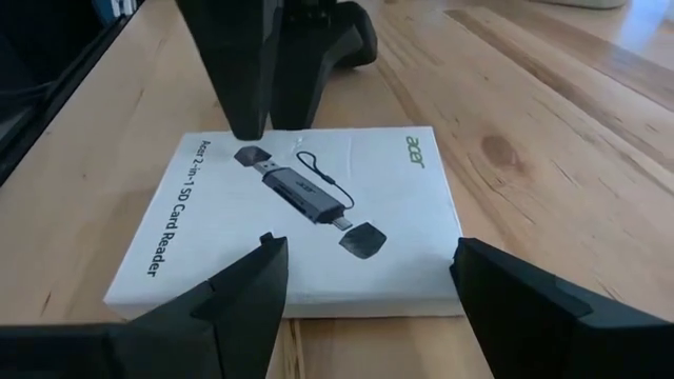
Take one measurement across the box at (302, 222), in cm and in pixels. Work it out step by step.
True span ≈ 11.3 cm
Endpoints: (140, 225), (457, 221)
Span in the image = √((457 − 140)² + (225 − 221)²) = 317 px
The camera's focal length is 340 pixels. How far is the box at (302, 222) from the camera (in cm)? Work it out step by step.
Depth = focal length × true span / span in the image = 340 × 11.3 / 317 = 12.1 cm
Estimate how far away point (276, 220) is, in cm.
12.1
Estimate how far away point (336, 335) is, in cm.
11.5
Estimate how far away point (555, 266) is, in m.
0.138
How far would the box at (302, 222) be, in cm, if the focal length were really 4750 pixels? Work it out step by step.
Depth = focal length × true span / span in the image = 4750 × 11.3 / 317 = 169.3 cm
